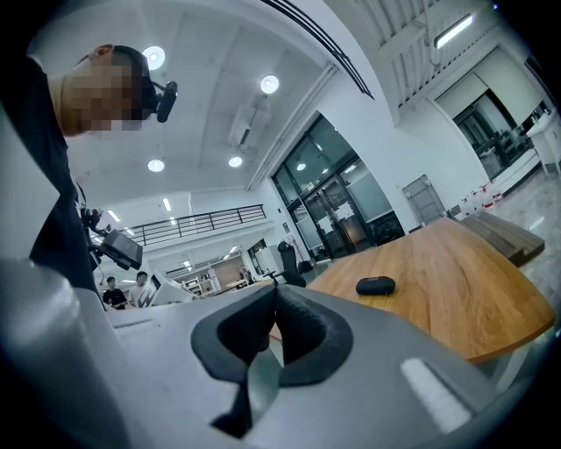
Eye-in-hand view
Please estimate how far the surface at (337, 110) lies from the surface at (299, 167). 231 centimeters.
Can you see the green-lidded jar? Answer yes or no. No.
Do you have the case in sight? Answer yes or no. Yes.
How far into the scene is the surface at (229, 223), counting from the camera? 521 centimeters.
